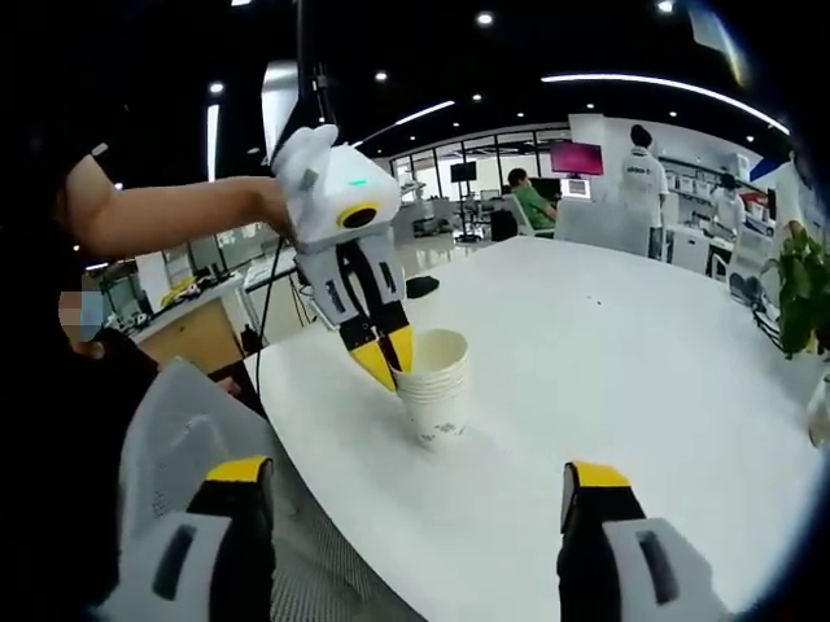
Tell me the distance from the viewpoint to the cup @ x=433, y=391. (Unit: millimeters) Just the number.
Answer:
218
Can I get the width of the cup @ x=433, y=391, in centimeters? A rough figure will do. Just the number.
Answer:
6
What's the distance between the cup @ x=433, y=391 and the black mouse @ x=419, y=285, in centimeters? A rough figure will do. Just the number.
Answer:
47
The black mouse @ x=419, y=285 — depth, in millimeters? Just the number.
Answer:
659
